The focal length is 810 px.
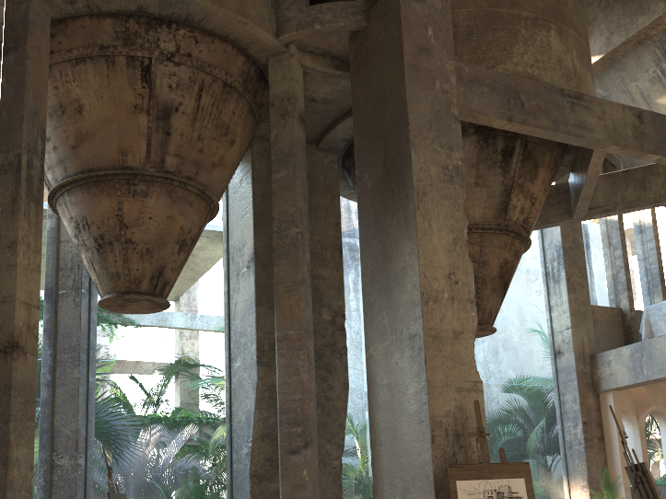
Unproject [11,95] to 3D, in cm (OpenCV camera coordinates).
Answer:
(-307, -146, 788)

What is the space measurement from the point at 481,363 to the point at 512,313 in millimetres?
5111

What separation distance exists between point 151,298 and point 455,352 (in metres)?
3.61

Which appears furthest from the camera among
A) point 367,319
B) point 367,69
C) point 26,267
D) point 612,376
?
point 612,376

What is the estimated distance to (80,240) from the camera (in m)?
9.17

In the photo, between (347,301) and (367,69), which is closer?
(367,69)

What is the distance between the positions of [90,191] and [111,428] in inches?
1303

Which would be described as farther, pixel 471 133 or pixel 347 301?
pixel 347 301

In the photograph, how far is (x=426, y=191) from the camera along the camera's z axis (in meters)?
7.91

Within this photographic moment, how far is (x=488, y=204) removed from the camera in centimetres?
1096

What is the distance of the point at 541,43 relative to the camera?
10.8 meters

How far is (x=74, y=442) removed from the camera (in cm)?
1087

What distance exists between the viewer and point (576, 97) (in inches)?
420

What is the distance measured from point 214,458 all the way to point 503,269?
39538mm

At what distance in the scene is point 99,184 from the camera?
8892mm

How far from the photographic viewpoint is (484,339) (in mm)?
58526

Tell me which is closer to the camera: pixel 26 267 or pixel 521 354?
pixel 26 267

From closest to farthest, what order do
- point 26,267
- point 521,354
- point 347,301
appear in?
point 26,267 < point 347,301 < point 521,354

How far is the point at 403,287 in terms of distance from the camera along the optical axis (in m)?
7.79

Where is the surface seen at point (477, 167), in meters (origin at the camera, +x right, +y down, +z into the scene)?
(1.89, -1.06, 10.87)

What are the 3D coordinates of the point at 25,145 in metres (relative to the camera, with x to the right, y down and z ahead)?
(-2.88, -0.96, 7.66)

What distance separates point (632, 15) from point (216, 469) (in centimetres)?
3840

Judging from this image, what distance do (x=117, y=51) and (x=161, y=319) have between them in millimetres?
39993
